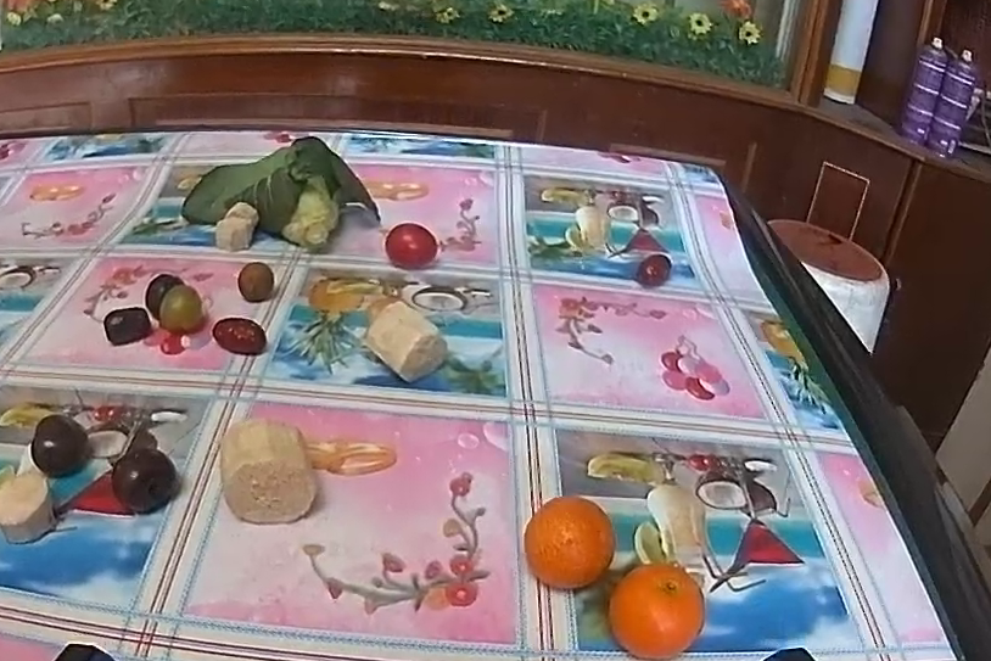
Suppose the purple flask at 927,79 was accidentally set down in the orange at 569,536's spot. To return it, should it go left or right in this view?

right

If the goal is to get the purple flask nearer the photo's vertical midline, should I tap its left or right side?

right

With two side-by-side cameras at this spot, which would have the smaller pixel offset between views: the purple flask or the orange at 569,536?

the purple flask

